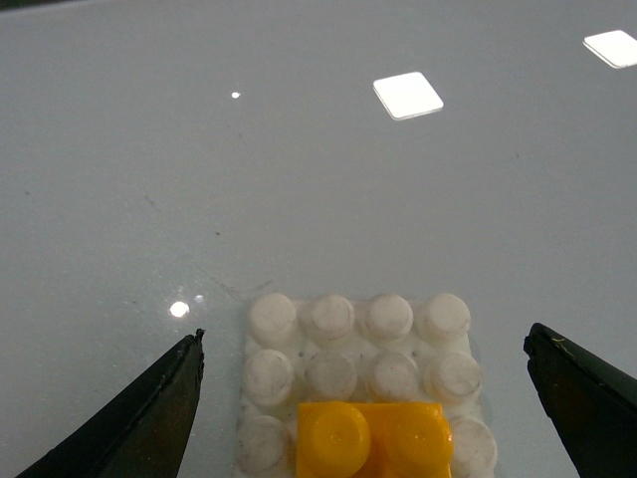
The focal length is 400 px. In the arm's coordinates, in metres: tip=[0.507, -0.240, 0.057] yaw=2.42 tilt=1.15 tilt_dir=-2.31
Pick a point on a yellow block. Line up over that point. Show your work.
Yellow block: at (368, 438)
Spot straight below the gripper: (332, 398)
Offset right in the image: about 0.014 m
Offset up in the image: about -0.014 m
Image right, in the arm's axes = (cos(yaw), sin(yaw)) = (cos(2.42), sin(2.42)) = (-0.751, 0.661)
Image up, in the arm's axes = (-sin(yaw), cos(yaw)) = (-0.661, -0.751)
Move = offset right * image right + offset up * image up = 0.014 * (-0.751, 0.661) + (-0.014) * (-0.661, -0.751) = (-0.001, 0.020) m
Target = tip + move = (0.507, -0.240) + (-0.001, 0.020) = (0.506, -0.220) m
Distance to move = sqrt((-0.001)^2 + 0.020^2) = 0.02002 m
Lined up to begin with (within 0.02 m)? 0.02002 >= 0.02, so no
